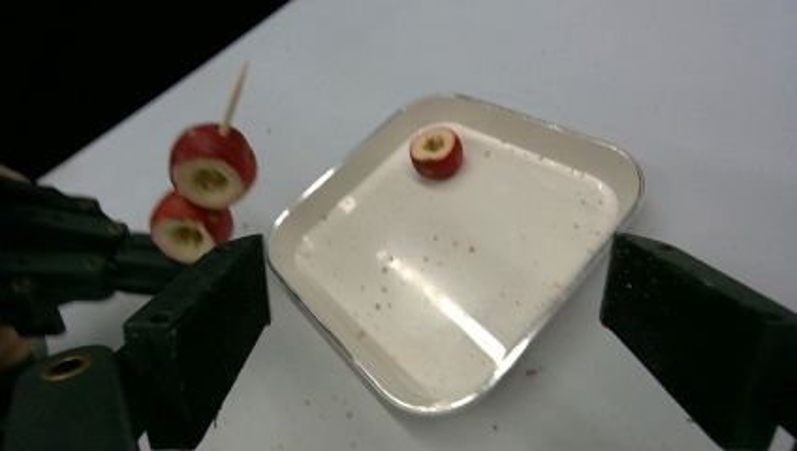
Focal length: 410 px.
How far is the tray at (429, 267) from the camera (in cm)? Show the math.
Real span ≈ 15.2 cm
Edge pixels: (337, 347), (568, 129)
Apparent span = sqrt((568 - 337)^2 + (347 - 129)^2) = 318 px
Distance from the camera = focal length * real span / apparent span = 410 * 15.2 / 318 = 19.6 cm
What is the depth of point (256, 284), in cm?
9.0
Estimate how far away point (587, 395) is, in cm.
14.8
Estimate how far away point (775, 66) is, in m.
0.21
